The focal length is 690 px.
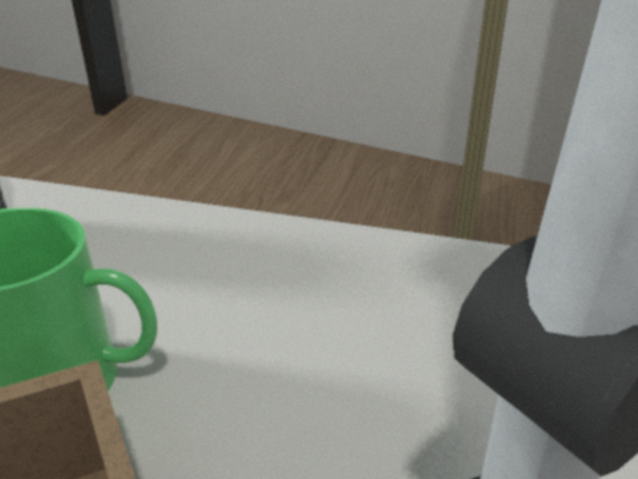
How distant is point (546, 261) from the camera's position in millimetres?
230

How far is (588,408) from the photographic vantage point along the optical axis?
0.718 ft

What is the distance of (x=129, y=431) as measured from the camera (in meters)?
0.435

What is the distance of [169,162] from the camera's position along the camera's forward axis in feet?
9.047

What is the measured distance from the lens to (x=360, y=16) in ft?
8.697

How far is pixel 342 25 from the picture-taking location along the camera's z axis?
2702mm

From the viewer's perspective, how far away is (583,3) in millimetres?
2274

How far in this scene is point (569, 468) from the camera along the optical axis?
25.8 centimetres
